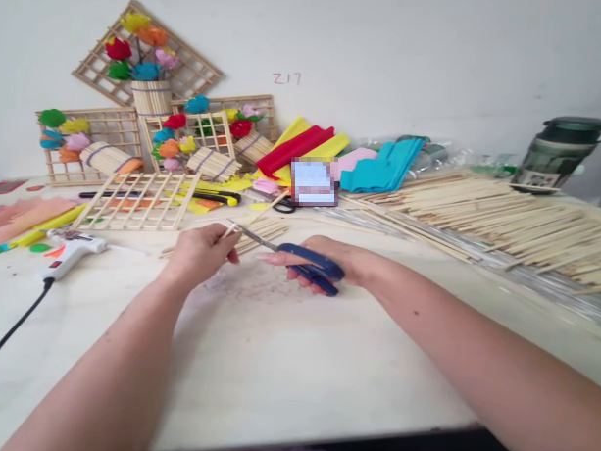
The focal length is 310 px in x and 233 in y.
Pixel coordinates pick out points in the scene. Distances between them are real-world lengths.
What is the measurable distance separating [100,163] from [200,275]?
49.4cm

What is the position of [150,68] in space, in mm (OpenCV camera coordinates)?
(-286, -402, 526)

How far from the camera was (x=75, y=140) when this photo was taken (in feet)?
1.809

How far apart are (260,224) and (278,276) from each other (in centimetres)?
14.8

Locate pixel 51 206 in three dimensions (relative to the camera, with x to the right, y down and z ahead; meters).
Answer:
(-0.475, -0.046, 0.515)

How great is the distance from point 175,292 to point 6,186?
0.709m

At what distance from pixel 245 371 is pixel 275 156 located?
0.491 metres

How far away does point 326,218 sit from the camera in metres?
0.540

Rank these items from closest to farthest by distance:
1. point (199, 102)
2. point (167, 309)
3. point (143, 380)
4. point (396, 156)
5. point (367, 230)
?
point (143, 380)
point (167, 309)
point (367, 230)
point (199, 102)
point (396, 156)

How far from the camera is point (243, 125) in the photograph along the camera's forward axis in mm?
633

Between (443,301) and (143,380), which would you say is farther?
(443,301)

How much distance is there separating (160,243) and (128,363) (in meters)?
0.271

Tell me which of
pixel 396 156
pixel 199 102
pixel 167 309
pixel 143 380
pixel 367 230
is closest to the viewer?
pixel 143 380

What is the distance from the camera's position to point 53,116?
0.537 metres

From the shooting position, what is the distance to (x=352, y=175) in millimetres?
645

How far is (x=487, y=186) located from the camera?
614 millimetres

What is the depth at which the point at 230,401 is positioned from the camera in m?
0.259

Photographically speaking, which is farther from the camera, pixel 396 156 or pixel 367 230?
pixel 396 156

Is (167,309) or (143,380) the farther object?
(167,309)

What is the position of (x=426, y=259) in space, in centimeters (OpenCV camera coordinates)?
(16.9, 6.1, 46.5)

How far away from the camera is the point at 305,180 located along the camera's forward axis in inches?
24.12

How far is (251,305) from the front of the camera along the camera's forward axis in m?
0.358

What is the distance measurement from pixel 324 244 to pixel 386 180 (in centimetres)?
34.2
